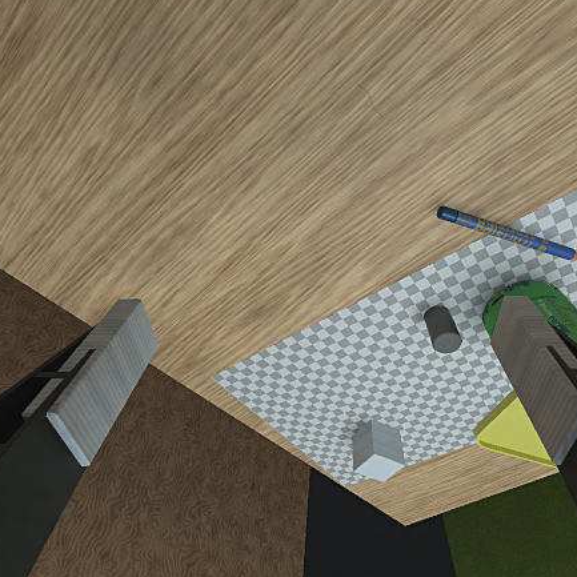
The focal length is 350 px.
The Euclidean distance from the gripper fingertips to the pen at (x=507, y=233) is 0.226 meters.
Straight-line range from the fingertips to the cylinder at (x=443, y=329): 0.222 meters.
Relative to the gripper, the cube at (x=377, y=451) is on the right.
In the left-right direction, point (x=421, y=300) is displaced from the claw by 0.087 meters right.
